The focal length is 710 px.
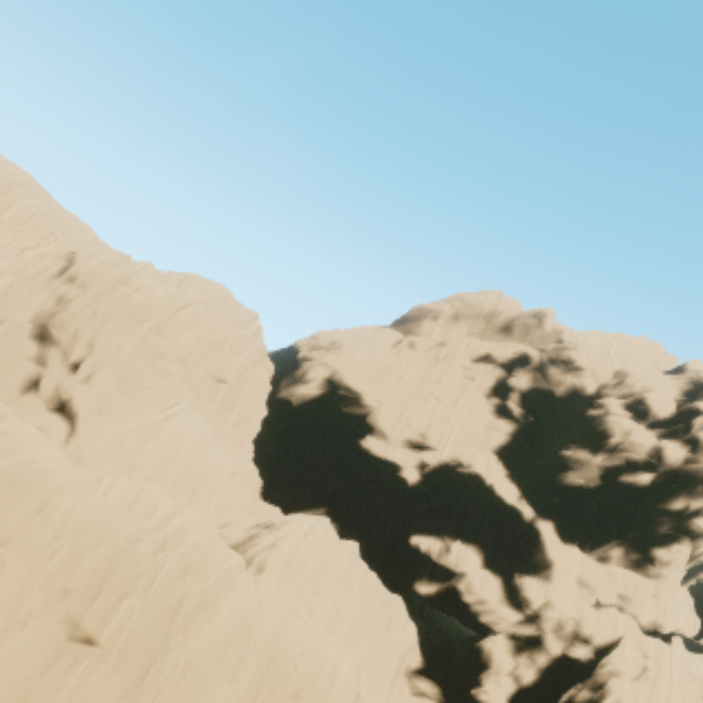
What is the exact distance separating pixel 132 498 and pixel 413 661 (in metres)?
23.7

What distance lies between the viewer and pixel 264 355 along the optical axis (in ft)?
190

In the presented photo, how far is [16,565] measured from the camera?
867 inches

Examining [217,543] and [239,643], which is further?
[217,543]

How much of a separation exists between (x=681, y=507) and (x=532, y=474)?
10.2 metres

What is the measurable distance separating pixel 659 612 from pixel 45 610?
39053 millimetres

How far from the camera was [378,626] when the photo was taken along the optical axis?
142 ft

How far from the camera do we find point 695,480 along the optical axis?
48764 millimetres

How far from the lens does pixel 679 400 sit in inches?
2131

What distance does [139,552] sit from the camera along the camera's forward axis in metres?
26.4

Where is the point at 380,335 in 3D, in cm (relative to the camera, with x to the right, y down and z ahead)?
(259, -116, 6538)

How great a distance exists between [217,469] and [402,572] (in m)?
18.2

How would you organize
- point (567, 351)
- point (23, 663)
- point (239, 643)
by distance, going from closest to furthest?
1. point (23, 663)
2. point (239, 643)
3. point (567, 351)

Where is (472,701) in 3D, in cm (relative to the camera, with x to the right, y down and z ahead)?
(741, 2178, 4281)

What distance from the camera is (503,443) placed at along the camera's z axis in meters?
56.4

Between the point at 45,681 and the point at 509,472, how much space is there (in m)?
37.7

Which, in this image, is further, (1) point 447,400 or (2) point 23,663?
(1) point 447,400

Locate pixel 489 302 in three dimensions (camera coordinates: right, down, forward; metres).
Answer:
(13.07, -4.37, 68.32)

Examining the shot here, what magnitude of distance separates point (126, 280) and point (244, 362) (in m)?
14.3

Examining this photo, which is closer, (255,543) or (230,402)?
(255,543)

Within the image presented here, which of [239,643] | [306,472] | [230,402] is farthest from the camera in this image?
[306,472]

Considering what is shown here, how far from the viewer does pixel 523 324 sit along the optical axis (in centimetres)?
6682

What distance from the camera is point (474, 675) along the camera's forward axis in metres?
43.9
